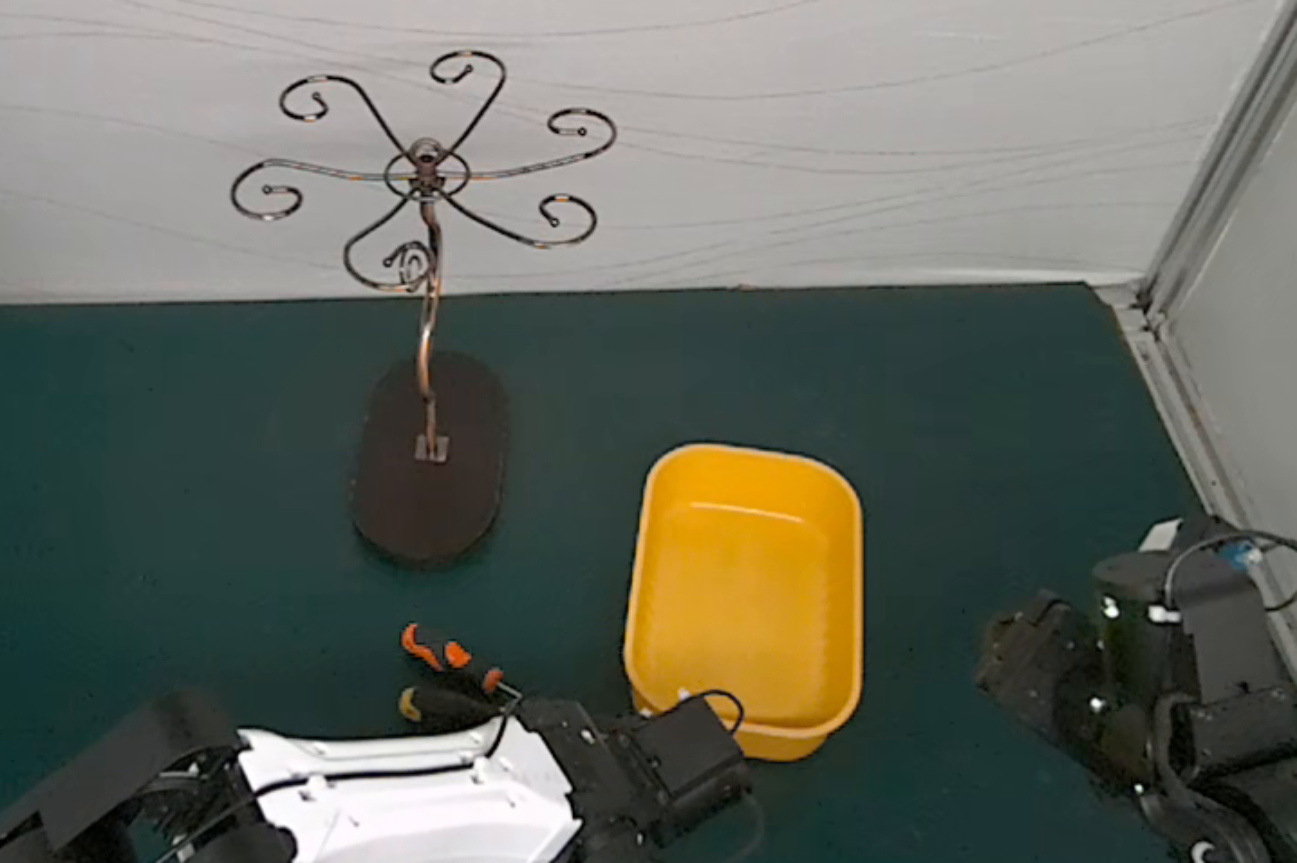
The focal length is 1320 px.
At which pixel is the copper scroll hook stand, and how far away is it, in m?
(398, 248), 0.798 m
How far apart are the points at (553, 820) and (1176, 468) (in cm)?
77.3
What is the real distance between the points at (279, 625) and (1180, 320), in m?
0.897
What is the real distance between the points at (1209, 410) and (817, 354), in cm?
36.9
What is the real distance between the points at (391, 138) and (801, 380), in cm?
47.9
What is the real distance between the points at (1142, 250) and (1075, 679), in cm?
69.7
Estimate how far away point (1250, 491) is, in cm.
115.1
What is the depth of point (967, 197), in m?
1.207
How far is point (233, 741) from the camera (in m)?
0.510
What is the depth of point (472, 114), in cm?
90.3
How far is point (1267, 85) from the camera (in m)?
1.072
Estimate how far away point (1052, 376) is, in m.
1.196
